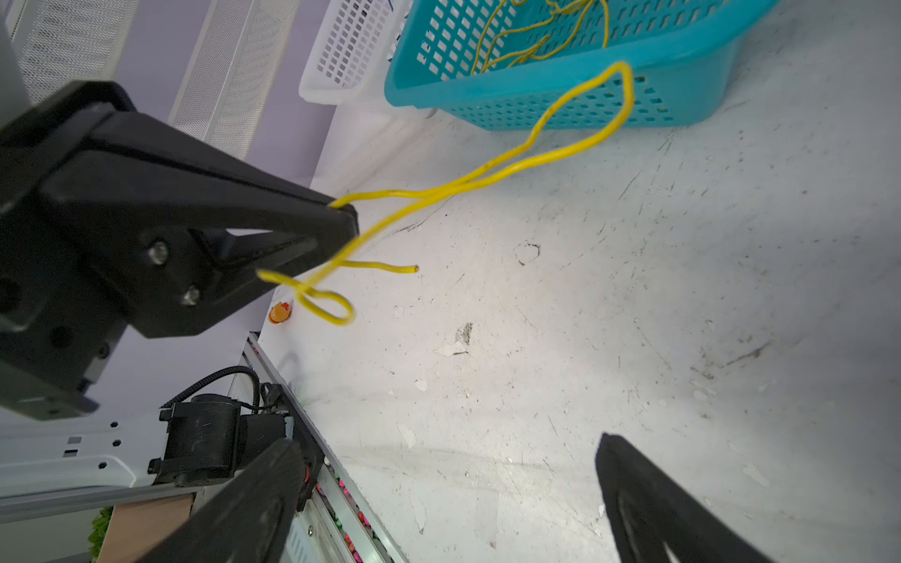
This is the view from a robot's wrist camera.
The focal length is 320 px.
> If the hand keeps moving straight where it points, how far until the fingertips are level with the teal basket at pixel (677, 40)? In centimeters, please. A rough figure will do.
8 centimeters
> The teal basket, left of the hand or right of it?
right
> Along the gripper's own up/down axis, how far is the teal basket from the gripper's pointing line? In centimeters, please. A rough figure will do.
11 centimeters up
